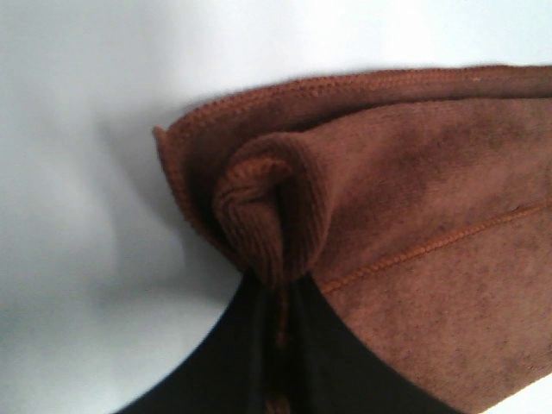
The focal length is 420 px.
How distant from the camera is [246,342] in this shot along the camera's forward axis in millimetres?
80

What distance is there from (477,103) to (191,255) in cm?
12.0

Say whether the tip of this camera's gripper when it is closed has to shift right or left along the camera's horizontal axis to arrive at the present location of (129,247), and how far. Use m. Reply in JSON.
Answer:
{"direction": "left", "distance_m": 0.040}

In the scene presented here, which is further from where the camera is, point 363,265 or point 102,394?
point 363,265

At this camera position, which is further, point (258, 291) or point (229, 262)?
point (229, 262)

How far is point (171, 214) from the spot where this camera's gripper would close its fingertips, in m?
0.038

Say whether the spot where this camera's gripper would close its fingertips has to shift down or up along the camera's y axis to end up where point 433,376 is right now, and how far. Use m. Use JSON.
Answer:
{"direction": "down", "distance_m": 0.041}

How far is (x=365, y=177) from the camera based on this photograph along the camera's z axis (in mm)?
141

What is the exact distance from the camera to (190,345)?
5.12 inches

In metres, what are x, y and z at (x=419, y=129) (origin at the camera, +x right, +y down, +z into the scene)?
(0.051, -0.020, 0.149)

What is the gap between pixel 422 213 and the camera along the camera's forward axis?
0.152 meters

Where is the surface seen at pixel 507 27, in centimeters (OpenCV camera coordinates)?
(9.8, -6.8, 18.1)

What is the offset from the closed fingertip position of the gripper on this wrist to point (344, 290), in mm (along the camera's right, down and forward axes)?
(24, 3, 24)

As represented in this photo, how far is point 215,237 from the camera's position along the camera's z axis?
123mm

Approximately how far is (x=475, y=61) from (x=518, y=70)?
20mm

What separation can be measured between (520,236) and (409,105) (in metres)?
0.085

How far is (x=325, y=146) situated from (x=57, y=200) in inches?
2.94

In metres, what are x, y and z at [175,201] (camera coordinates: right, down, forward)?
(-0.028, 0.004, 0.119)

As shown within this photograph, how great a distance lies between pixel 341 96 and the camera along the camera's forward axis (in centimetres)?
14.0

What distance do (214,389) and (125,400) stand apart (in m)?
0.073

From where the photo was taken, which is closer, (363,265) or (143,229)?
(143,229)

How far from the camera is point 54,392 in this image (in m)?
0.113

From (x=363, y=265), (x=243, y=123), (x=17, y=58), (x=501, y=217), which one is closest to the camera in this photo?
(x=17, y=58)

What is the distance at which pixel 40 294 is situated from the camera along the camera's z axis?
4.29 inches

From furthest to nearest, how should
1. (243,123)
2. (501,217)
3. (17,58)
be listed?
(501,217) → (243,123) → (17,58)

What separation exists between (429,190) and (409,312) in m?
0.046

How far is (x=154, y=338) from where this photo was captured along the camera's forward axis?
0.124 m
